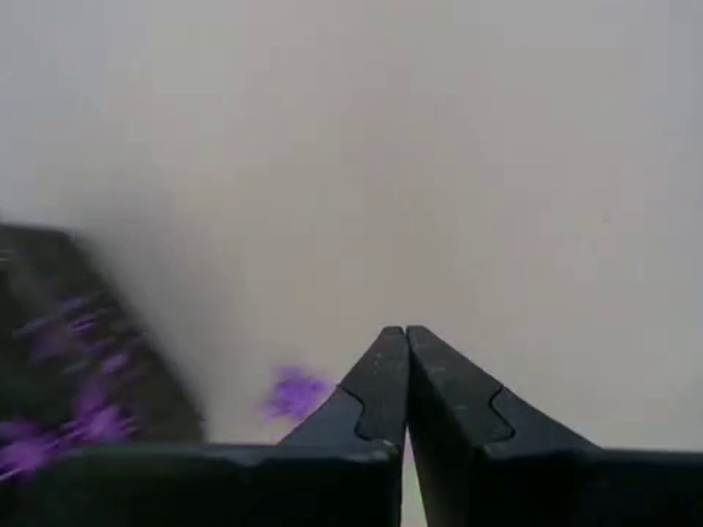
camera-to-pixel [375, 46] distance: 15.9 centimetres.
pixel [467, 155] ↔ the basket at [10, 365] distance: 18.7 centimetres.
measured depth of the basket at [10, 365]: 17.6 centimetres.
pixel [558, 212] distance to camera: 17.5 centimetres.
point-to-point distance pixel [492, 57]–pixel [375, 46]: 4.0 centimetres.
pixel [555, 32] camera depth: 16.0 centimetres.
